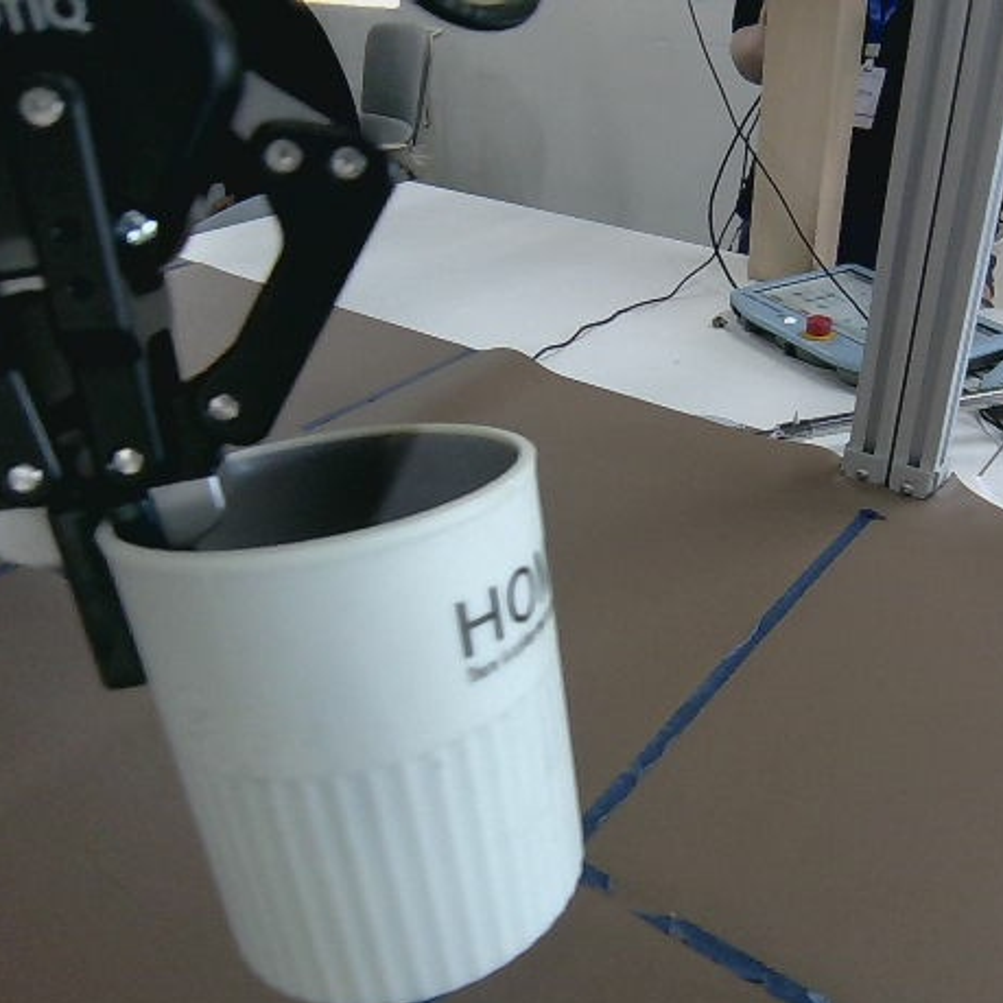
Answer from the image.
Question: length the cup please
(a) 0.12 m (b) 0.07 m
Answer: (a) 0.12 m

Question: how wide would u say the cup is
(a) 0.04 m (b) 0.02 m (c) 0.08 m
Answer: (c) 0.08 m

